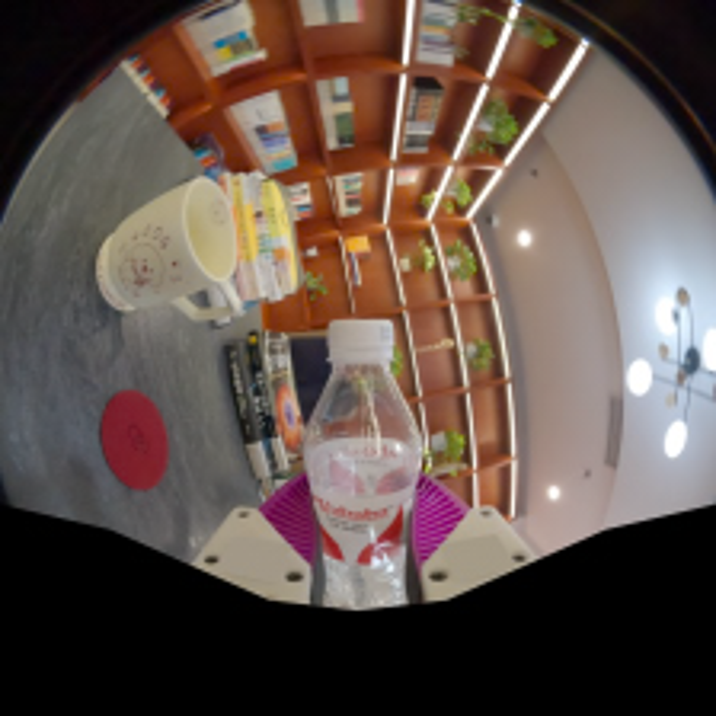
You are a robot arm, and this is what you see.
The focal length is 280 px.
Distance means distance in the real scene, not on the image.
- est. distance point column 148, row 340 to point column 525, row 276: 8.2 ft
- distance camera to point column 506, row 474: 7.9 ft
- measured depth of point column 525, row 276: 6.5 ft
- camera-nearest of point column 148, row 340 and point column 442, row 452: point column 148, row 340
